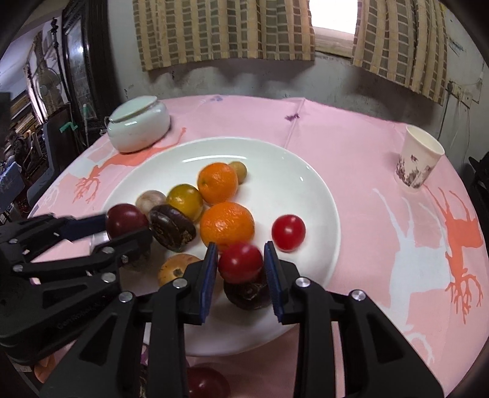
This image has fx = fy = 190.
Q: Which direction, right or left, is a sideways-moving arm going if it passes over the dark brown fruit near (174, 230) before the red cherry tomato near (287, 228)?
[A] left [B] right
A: [B] right
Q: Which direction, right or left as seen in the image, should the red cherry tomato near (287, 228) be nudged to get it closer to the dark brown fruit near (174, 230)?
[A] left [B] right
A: [A] left
